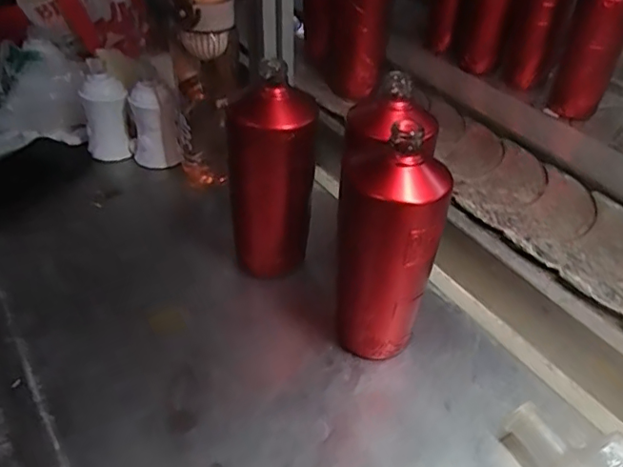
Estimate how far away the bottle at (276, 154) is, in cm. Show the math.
Edges: (271, 58), (271, 278)
Real span: about 21.3 cm
Apparent span = 278 - 58 = 220 px
Focal length: about 550 px
Distance = focal length * real span / apparent span = 550 * 21.3 / 220 = 53.2 cm
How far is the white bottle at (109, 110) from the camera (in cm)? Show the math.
Edges: (98, 57), (107, 162)
Real span: about 13.6 cm
Apparent span = sqrt((107 - 98)^2 + (162 - 57)^2) = 105 px
Distance = focal length * real span / apparent span = 550 * 13.6 / 105 = 71.2 cm
